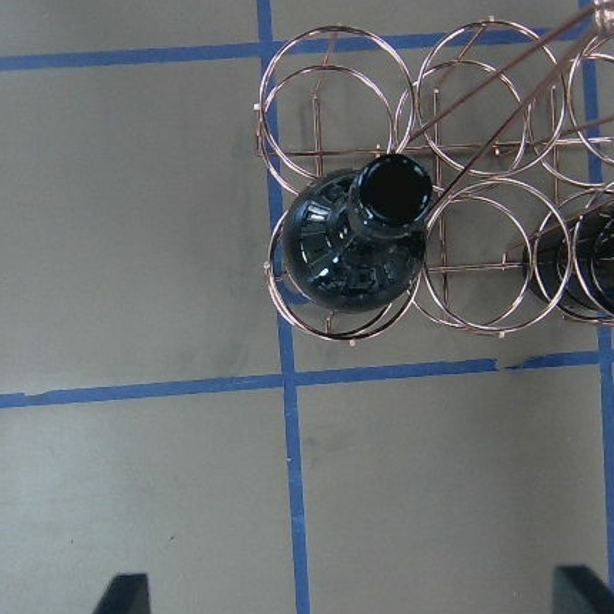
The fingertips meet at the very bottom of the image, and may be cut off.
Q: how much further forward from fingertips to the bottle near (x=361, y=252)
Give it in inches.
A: 5.8
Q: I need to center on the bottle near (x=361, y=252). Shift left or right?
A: right
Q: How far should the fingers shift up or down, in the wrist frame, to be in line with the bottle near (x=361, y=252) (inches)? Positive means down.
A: -3.4
